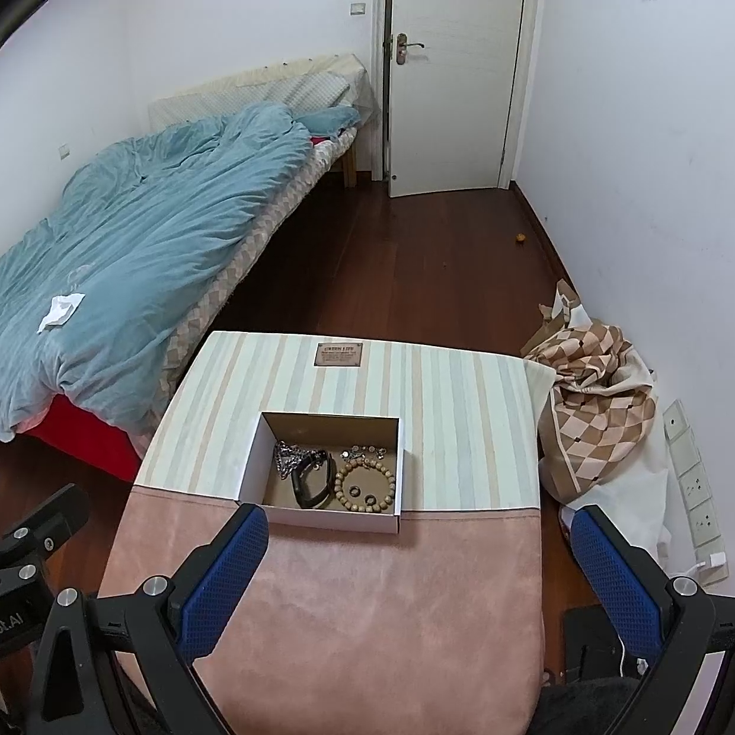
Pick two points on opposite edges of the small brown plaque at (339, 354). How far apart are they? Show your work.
True size ≈ 7.5 cm
Endpoints: (316, 354), (361, 355)
Size in pixels = sqrt((361 - 316)^2 + (355 - 354)^2) = 45 px
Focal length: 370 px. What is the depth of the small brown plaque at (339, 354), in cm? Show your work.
Depth = focal length * true size / size in pixels = 370 * 7.5 / 45 = 61.7 cm
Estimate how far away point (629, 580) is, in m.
0.072
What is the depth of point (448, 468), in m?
0.467
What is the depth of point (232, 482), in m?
0.435
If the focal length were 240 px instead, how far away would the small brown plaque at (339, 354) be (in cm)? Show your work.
Depth = focal length * true size / size in pixels = 240 * 7.5 / 45 = 40.0 cm
